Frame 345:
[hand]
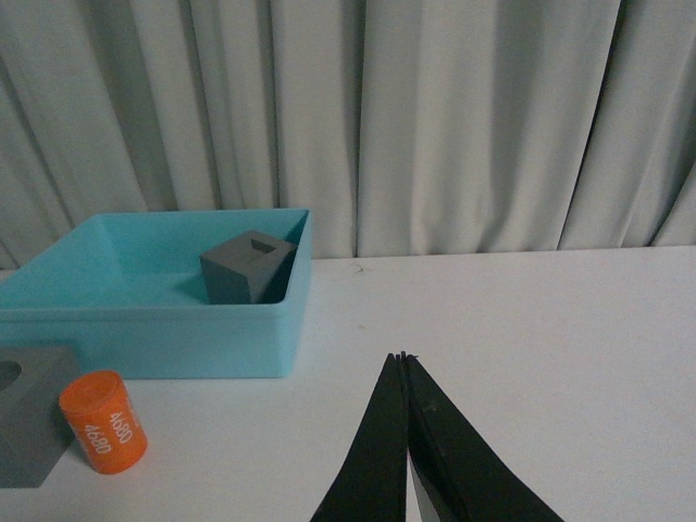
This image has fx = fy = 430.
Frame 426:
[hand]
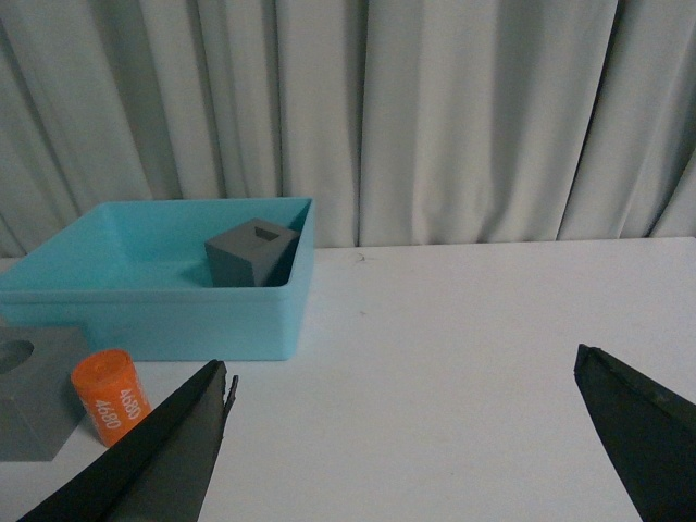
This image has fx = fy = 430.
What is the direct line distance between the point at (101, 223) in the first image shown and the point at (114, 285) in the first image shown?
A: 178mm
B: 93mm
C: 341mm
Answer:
B
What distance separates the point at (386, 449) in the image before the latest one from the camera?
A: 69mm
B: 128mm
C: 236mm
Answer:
A
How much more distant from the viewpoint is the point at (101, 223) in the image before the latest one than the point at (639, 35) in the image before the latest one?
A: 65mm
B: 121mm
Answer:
B
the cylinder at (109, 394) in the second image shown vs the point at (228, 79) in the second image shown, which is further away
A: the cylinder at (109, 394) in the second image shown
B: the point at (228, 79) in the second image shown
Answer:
B
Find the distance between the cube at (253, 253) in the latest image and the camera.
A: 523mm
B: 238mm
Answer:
A
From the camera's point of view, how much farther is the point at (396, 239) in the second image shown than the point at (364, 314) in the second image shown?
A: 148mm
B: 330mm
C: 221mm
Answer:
A
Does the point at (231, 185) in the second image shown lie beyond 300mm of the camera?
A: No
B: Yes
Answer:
B
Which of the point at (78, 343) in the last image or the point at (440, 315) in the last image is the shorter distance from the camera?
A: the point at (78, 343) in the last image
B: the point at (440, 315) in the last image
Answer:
A
